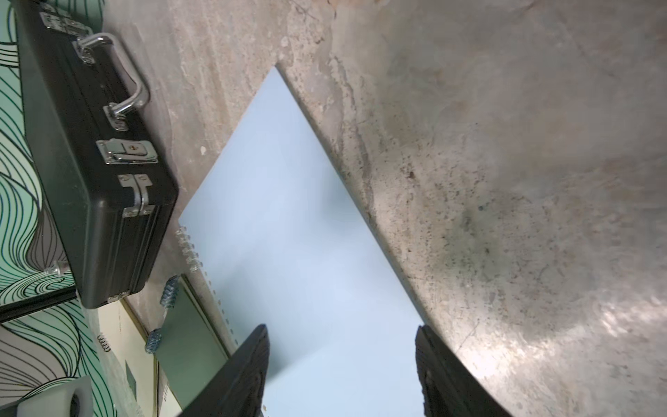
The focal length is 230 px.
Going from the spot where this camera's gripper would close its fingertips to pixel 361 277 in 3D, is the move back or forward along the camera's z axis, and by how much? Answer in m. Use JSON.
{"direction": "forward", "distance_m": 0.045}

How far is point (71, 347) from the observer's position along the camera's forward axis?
0.657 metres

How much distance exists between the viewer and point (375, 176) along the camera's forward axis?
0.129m

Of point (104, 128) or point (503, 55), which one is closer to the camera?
point (503, 55)

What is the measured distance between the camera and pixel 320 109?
0.142m

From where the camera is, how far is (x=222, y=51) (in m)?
0.182

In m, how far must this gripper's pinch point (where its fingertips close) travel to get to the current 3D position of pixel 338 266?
0.055

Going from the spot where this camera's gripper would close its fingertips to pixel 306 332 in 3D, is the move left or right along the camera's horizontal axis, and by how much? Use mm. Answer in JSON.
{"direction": "left", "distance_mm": 24}

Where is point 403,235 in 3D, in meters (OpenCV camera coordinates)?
(0.034, 0.014, 0.125)

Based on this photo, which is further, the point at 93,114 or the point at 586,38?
the point at 93,114

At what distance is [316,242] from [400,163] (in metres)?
0.072

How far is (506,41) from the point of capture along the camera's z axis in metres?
0.093

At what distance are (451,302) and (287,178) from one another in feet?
0.392

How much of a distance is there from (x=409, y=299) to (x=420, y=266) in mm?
19

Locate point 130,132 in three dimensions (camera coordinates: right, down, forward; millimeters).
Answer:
(-217, -71, 244)

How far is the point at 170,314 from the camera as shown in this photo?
1.005 feet

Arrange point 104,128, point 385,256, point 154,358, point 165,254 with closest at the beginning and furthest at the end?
1. point 385,256
2. point 104,128
3. point 165,254
4. point 154,358

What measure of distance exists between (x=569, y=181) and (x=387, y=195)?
0.072 m

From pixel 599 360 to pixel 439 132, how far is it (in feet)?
0.343

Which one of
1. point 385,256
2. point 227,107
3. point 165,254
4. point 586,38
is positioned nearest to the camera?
point 586,38

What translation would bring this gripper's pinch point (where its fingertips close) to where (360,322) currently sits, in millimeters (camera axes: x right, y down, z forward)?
(13, 17, 50)

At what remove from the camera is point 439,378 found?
0.074 meters

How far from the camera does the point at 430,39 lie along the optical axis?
10.6cm

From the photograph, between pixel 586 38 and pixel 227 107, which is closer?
pixel 586 38

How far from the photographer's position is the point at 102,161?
8.42 inches

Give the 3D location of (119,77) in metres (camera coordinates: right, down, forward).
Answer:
(-0.257, -0.141, 0.274)

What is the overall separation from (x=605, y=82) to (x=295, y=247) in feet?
0.536
